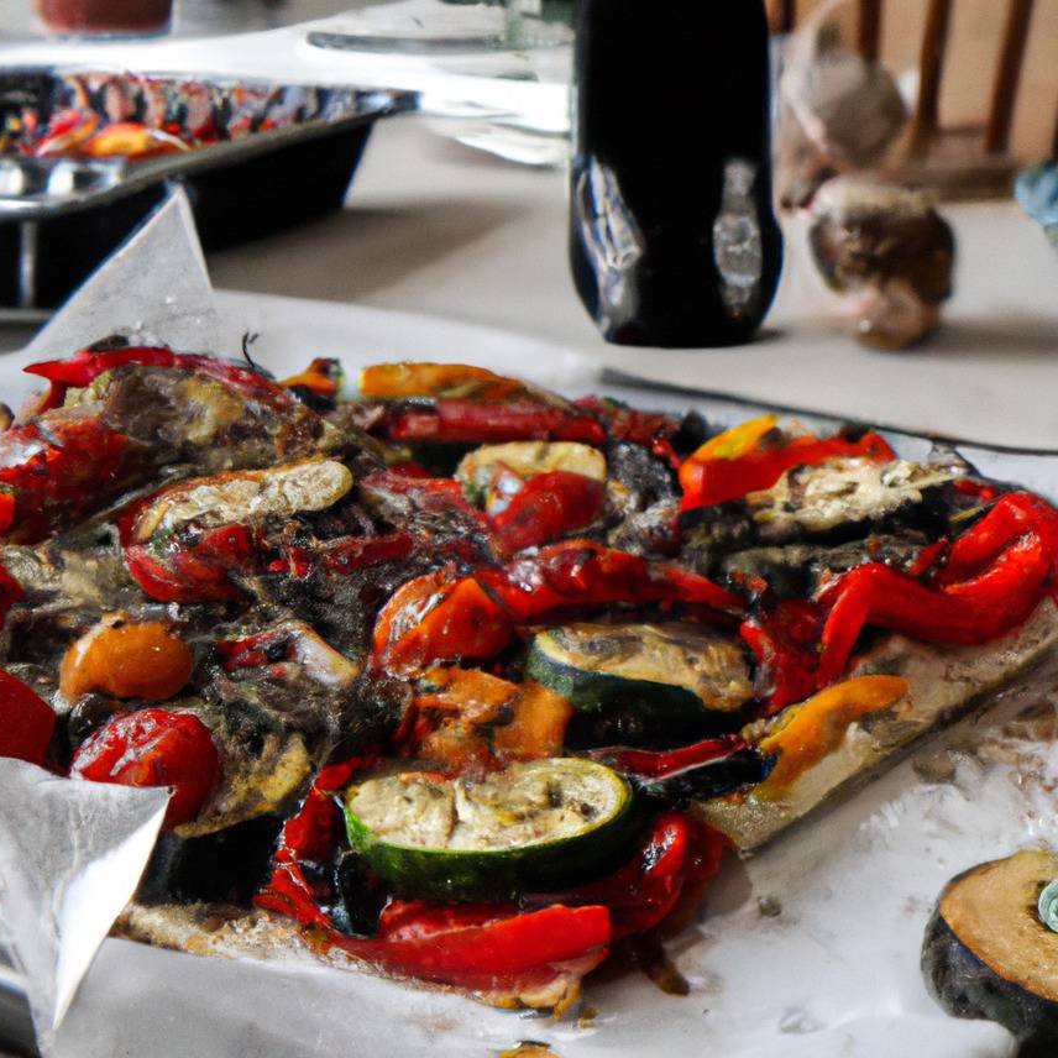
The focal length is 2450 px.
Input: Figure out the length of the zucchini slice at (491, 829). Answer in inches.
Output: 2.2 inches
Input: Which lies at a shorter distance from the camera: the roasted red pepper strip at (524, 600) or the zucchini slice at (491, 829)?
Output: the zucchini slice
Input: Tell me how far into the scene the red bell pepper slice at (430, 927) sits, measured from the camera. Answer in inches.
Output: 18.2 inches
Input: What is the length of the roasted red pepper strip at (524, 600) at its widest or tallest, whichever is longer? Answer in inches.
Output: 3.2 inches
